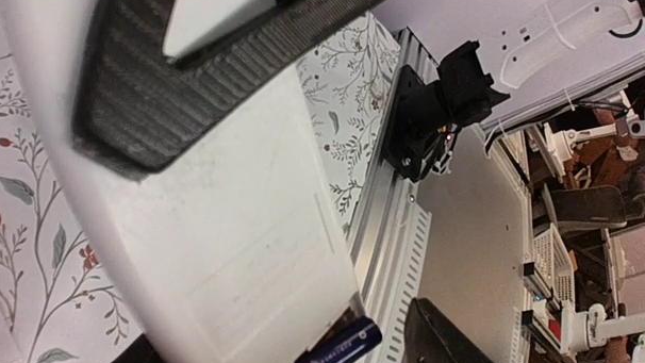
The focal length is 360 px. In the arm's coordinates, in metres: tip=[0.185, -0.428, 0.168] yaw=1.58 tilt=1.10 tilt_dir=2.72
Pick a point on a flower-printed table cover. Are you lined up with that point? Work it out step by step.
Flower-printed table cover: at (29, 254)
Spot straight below the gripper: (302, 320)
Offset right in the picture: about -0.079 m
Offset up in the picture: about 0.018 m
Picture right, in the arm's axes = (cos(yaw), sin(yaw)) = (cos(1.58), sin(1.58)) = (-0.009, 1.000)
Picture up, in the arm's axes = (-sin(yaw), cos(yaw)) = (-1.000, -0.009)
Move = offset right * picture right + offset up * picture up = -0.079 * (-0.009, 1.000) + 0.018 * (-1.000, -0.009) = (-0.017, -0.079) m
New position = tip + move = (0.185, -0.428) + (-0.017, -0.079) = (0.168, -0.507) m
Distance to move = sqrt((-0.017)^2 + (-0.079)^2) = 0.081 m
Lined up (within 0.02 m)? 0.081 >= 0.02, so no
